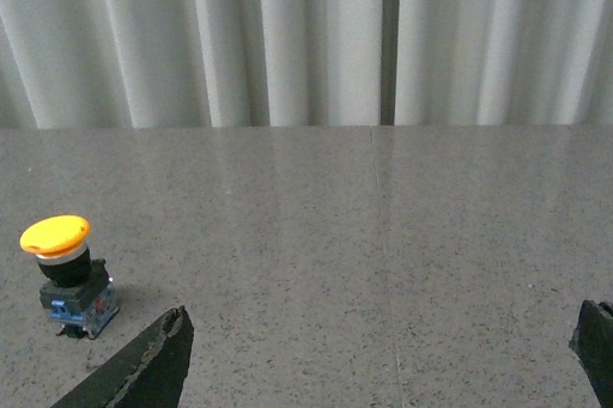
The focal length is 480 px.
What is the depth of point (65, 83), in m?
0.660
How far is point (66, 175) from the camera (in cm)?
53.6
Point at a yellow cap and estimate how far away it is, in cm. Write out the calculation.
Location: (55, 236)
Edges: (22, 236), (86, 236)
Apparent size = 86 - 22 = 64 px
Actual size ≈ 3.6 cm
Distance = focal length · actual size / apparent size = 480 · 3.6 / 64 = 27.0 cm
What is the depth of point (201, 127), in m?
0.664
